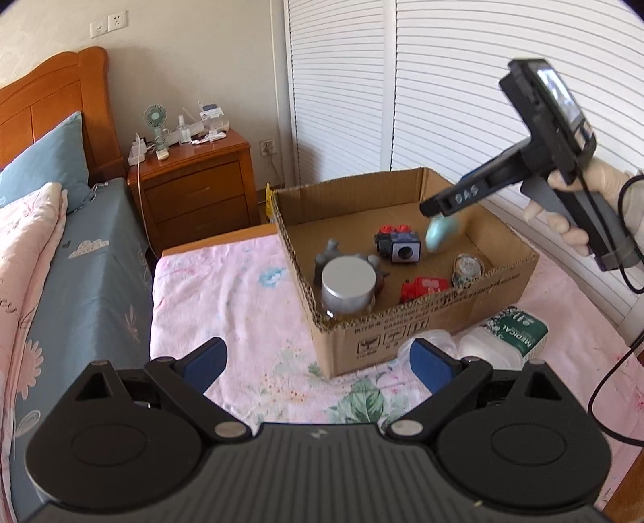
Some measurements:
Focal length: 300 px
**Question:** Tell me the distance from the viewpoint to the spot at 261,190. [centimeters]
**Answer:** 160.1 centimetres

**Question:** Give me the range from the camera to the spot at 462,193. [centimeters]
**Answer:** 20.4 centimetres

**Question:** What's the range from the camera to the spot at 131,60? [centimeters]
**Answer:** 85.6 centimetres

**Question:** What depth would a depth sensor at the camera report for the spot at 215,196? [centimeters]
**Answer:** 108.8 centimetres

